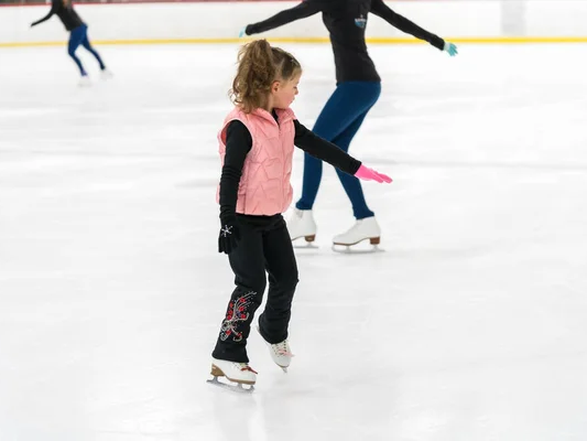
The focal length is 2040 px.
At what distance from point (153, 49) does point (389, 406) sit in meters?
29.0

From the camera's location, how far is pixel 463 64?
25.5m

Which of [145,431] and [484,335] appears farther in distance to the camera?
[484,335]

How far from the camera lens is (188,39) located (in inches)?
1404

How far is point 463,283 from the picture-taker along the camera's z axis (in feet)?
23.7

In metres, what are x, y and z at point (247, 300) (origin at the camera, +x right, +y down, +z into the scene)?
(-0.12, 0.20, 5.15)

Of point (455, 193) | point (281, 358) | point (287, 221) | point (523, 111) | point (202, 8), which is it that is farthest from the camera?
point (202, 8)

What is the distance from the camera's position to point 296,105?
1841 cm

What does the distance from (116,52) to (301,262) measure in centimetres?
2542

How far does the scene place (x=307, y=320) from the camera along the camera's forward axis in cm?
638

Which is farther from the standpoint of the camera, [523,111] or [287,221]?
[523,111]

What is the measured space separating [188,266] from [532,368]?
260cm

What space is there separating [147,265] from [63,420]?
305cm

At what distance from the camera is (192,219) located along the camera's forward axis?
9513 millimetres

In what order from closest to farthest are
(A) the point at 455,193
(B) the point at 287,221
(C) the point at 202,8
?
1. (B) the point at 287,221
2. (A) the point at 455,193
3. (C) the point at 202,8

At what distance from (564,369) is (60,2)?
19.7 metres

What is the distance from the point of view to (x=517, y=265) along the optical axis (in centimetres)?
771

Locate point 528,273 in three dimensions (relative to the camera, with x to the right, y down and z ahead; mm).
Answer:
(857, 195, 7462)

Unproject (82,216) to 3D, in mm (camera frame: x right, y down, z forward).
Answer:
(-995, -18, 9617)

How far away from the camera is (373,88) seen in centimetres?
797

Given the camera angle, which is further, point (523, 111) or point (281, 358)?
point (523, 111)

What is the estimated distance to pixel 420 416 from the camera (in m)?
4.80

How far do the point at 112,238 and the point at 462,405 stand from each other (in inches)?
157
